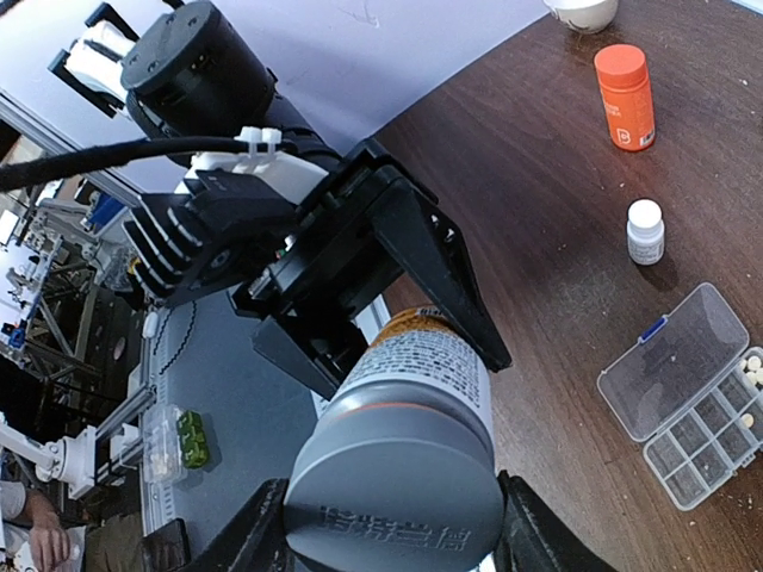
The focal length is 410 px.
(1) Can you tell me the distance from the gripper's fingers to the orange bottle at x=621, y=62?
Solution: 395 mm.
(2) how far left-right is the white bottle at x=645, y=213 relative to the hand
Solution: Right: 206 mm.
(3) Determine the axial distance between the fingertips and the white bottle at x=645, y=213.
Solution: 215 mm.
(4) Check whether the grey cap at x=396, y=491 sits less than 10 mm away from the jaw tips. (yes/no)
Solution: No.
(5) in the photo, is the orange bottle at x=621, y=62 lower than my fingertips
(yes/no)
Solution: No.
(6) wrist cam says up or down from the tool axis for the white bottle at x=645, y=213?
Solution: Up.
